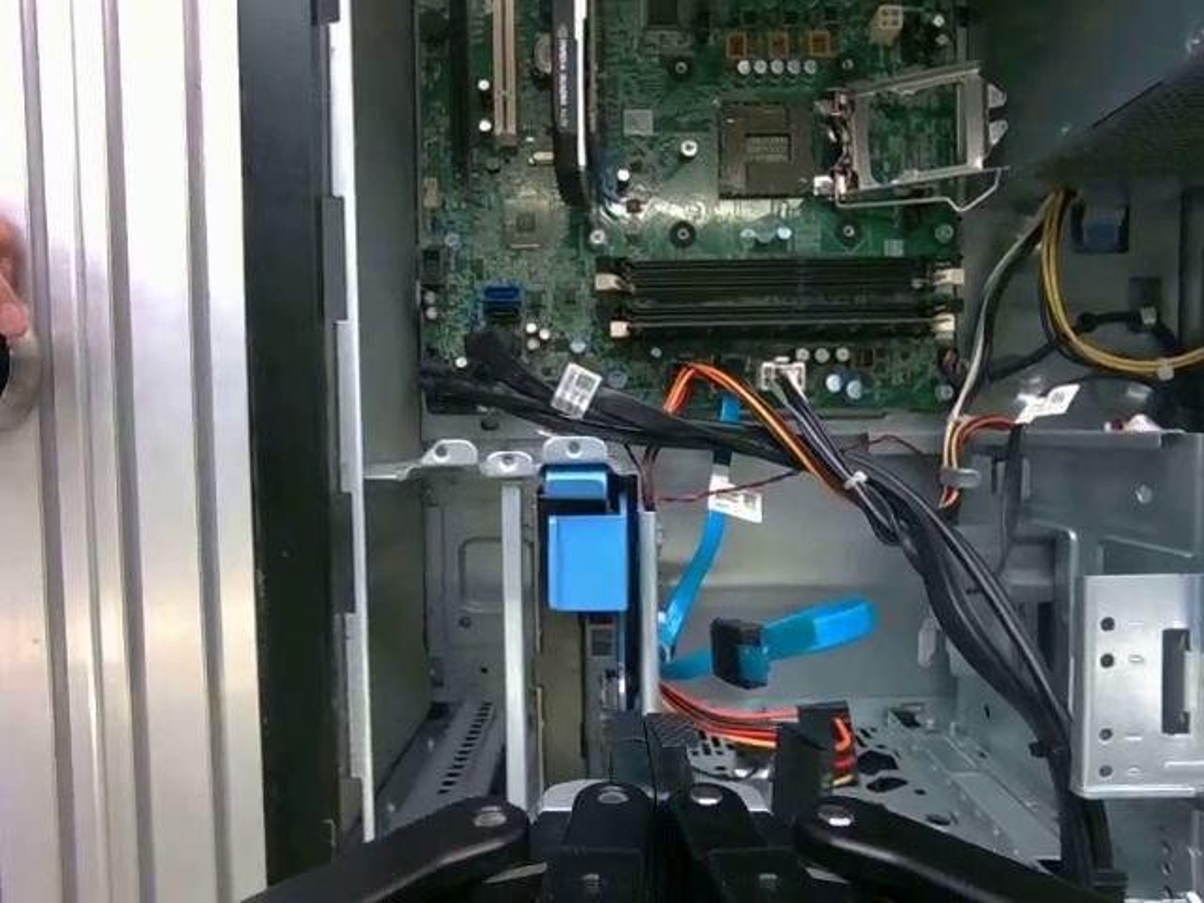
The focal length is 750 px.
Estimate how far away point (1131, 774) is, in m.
0.198
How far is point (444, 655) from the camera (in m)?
0.361
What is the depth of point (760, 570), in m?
0.360
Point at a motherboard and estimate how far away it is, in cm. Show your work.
Location: (642, 160)
Endpoints: (422, 207), (954, 207)
Apparent span = 954 − 422 = 532 px
True span ≈ 23.9 cm
Depth = focal length × true span ÷ apparent span = 750 × 23.9 ÷ 532 = 33.7 cm
